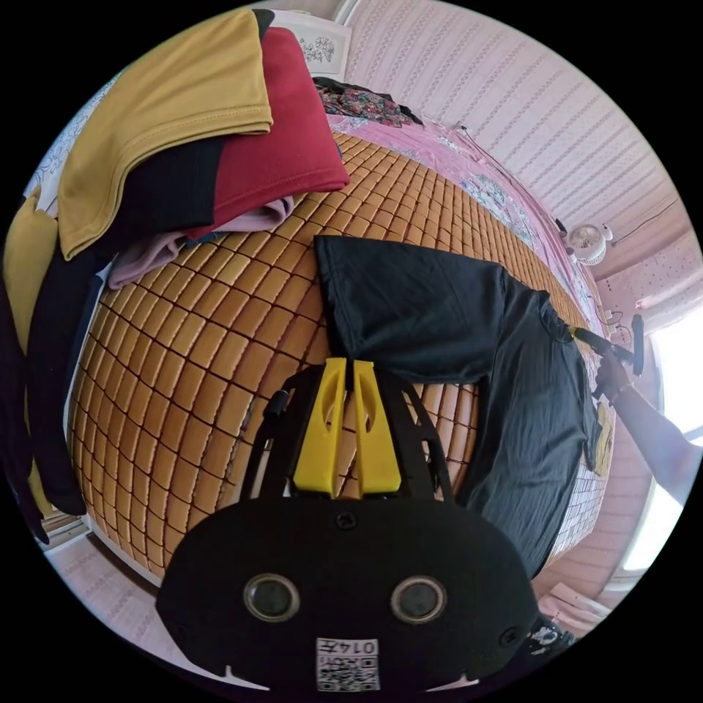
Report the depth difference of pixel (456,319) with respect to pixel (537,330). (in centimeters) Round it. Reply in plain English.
Depth difference is -7 centimetres.

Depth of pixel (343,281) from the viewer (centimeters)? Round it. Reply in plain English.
About 23 centimetres from the camera.

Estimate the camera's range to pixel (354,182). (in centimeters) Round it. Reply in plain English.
Its depth is about 28 centimetres.

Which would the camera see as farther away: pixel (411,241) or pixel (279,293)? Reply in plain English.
I think pixel (411,241).

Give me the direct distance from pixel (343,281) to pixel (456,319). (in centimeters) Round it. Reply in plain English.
Close to 16 centimetres.

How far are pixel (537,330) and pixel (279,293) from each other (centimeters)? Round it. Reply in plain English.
About 48 centimetres, straight-line.

